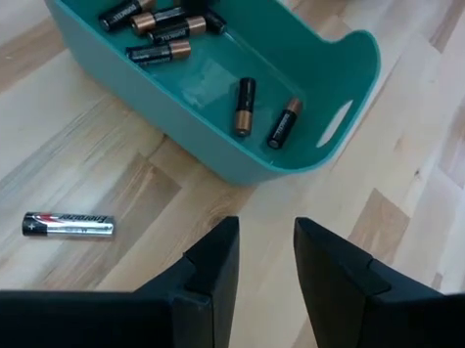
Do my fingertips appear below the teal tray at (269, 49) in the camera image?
yes
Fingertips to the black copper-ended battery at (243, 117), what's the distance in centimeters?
15.0 centimetres
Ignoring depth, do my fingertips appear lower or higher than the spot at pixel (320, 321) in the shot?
higher
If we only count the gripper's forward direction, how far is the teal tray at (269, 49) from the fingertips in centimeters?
19.3 centimetres
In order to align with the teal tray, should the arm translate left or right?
right
